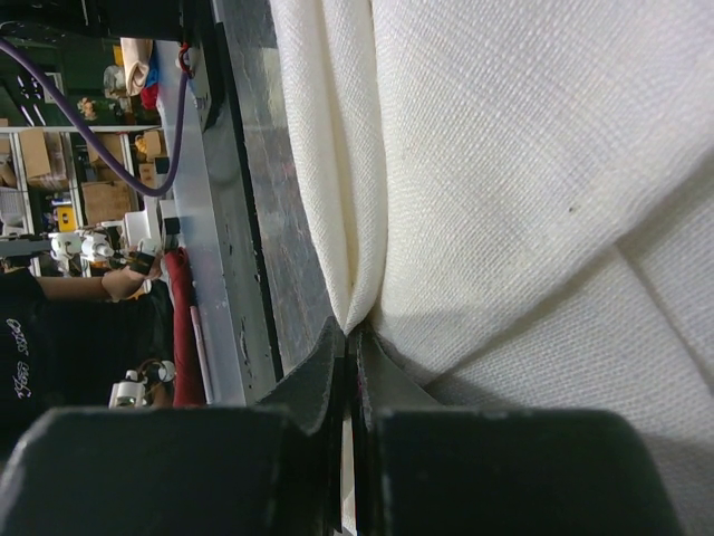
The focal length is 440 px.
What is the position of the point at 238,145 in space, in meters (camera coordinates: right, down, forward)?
(-0.081, -0.086, 0.303)

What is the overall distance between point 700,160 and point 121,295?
3.317 feet

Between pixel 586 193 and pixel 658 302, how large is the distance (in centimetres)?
1.8

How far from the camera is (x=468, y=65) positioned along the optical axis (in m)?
0.08

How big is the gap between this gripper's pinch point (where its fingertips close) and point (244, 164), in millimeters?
194

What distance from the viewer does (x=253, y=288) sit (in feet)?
1.02

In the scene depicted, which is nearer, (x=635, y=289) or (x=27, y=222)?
(x=635, y=289)

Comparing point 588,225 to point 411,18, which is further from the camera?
point 411,18

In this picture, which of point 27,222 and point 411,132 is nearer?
point 411,132

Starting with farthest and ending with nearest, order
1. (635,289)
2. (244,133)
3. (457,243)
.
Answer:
(244,133) > (457,243) > (635,289)

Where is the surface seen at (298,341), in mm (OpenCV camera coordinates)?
(-31, 39, 237)

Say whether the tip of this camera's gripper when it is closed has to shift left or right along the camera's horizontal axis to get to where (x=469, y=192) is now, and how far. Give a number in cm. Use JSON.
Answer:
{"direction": "right", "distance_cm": 2.4}

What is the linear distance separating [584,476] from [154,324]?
103.0 centimetres

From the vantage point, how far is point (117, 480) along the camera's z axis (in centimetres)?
3.1

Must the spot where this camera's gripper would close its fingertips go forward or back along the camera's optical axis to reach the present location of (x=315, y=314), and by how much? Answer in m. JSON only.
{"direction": "forward", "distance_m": 0.056}

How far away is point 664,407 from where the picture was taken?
0.06m

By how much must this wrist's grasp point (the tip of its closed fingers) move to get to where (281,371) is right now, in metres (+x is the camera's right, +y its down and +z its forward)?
(-0.046, 0.046, 0.135)

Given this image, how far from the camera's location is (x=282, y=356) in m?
0.27

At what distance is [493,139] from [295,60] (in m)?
0.06

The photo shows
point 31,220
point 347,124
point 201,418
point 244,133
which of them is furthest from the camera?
point 31,220

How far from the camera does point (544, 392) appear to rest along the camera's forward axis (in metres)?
0.08

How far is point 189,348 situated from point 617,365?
68.8 cm

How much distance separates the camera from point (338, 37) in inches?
4.04

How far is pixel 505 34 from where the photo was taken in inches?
2.91

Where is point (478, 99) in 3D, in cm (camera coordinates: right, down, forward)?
(2.2, -3.1, 7.9)

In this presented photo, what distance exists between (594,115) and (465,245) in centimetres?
3.2

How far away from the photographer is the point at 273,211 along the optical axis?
0.799 feet
